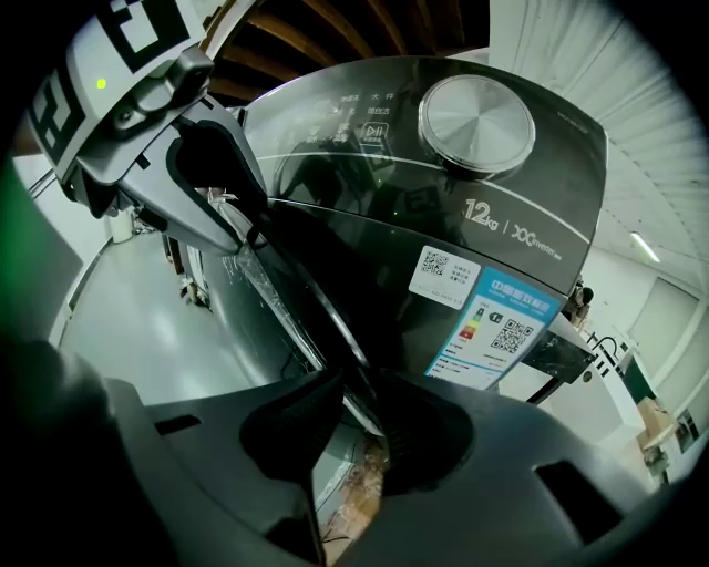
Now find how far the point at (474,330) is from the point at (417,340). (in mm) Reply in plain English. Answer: About 49 millimeters.
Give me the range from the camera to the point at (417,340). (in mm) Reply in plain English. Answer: The camera is 138 millimeters from the point at (417,340).
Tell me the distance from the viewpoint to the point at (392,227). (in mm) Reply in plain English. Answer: About 117 millimeters.
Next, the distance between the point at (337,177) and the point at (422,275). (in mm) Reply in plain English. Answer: They're about 103 millimeters apart.
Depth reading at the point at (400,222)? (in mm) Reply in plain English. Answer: It's about 113 millimeters away.
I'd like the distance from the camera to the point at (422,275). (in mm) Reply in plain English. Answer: The depth is 118 millimeters.
